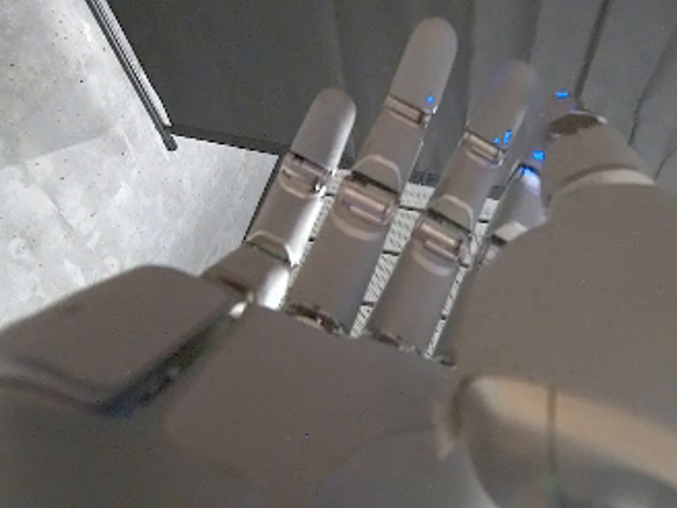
[request] Tell me the distance from the camera to the point at (269, 60).
[reply] 771 millimetres.
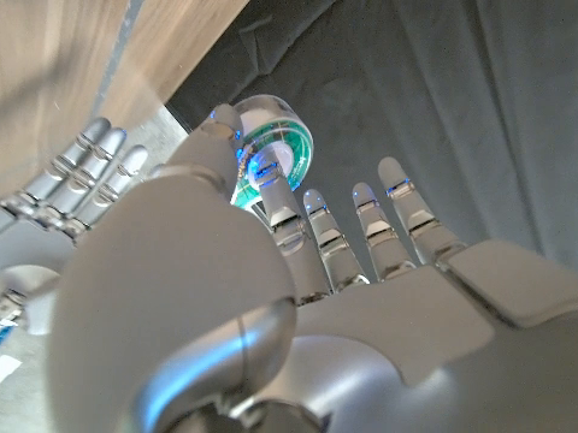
[request] Tell me the distance from the camera to the point at (174, 129).
[reply] 897 millimetres.
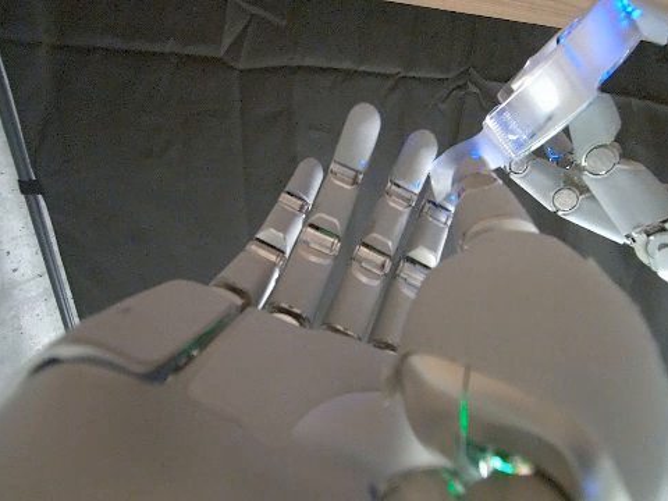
[request] Tell me the distance from the camera to the point at (50, 326).
[reply] 726 millimetres.
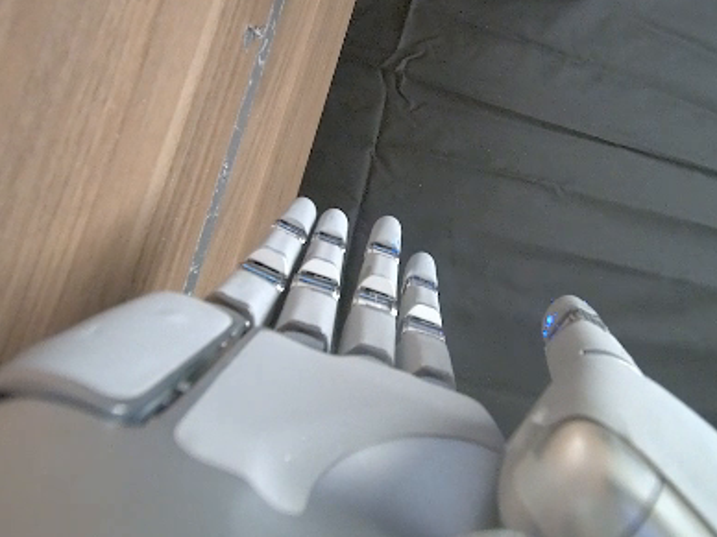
[request] Tell me the distance from the camera to the point at (451, 63).
[reply] 598 millimetres.
